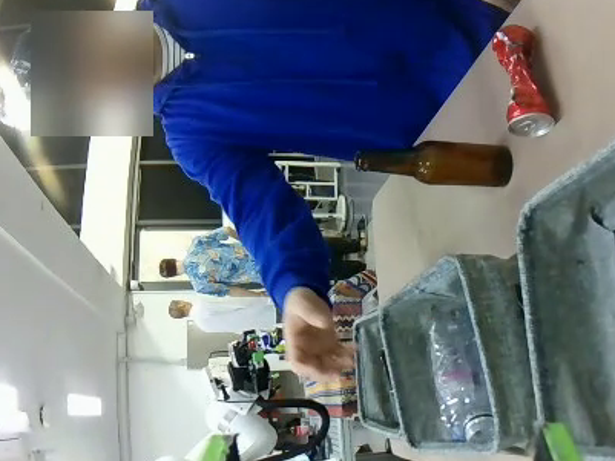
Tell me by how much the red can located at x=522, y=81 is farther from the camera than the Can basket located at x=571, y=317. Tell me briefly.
The red can located at x=522, y=81 is farther by 0.10 m.
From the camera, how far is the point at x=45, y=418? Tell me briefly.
It's about 3.42 m away.
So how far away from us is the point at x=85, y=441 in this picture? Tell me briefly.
The camera is 4.21 m from the point at x=85, y=441.
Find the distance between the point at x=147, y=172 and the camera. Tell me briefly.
Looks like 6.54 m.
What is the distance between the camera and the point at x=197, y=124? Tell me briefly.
It's roughly 0.97 m from the lens.
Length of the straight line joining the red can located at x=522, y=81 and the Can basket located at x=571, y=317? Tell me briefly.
It's about 0.26 m.
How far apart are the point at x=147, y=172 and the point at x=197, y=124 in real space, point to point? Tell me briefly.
Somewhere around 5.86 m.
